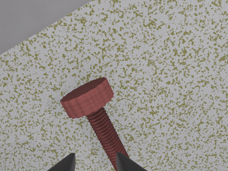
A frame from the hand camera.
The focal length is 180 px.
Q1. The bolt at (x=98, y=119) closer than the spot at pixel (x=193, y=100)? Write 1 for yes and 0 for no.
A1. 1

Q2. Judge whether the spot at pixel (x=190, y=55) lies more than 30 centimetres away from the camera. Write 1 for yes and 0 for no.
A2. 0

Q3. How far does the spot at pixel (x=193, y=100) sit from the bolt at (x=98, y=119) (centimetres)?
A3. 10.8

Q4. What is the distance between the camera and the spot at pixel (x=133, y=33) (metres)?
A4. 0.184

